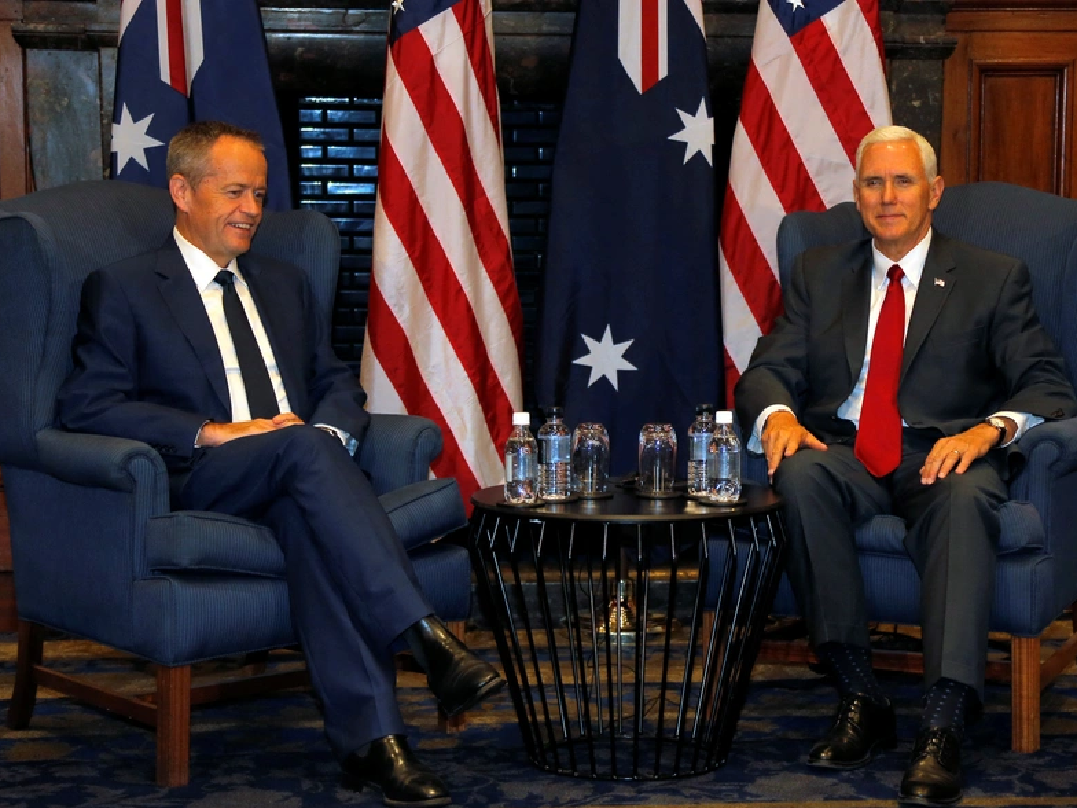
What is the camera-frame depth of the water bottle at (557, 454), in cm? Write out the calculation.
Edge pixels: (553, 406), (556, 502)
Physical size parallel to the image plane ≈ 19.1 cm
Size in the image = √((556 - 553)² + (502 - 406)²) = 96 px
Focal length ≈ 1390 px
Distance = focal length × physical size / size in the image = 1390 × 19.1 / 96 = 276.6 cm
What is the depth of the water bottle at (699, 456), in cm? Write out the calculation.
Edge pixels: (704, 403), (692, 497)
Physical size parallel to the image plane ≈ 18.9 cm
Size in the image = √((704 - 692)² + (497 - 403)²) = 95 px
Distance = focal length × physical size / size in the image = 1390 × 18.9 / 95 = 276.5 cm
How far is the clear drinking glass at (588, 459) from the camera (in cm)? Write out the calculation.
Edge pixels: (590, 422), (590, 497)
Physical size parallel to the image plane ≈ 14.4 cm
Size in the image = 497 - 422 = 75 px
Distance = focal length × physical size / size in the image = 1390 × 14.4 / 75 = 266.9 cm
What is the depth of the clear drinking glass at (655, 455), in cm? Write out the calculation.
Edge pixels: (658, 422), (657, 497)
Physical size parallel to the image plane ≈ 14.2 cm
Size in the image = √((658 - 657)² + (497 - 422)²) = 75 px
Distance = focal length × physical size / size in the image = 1390 × 14.2 / 75 = 263.2 cm
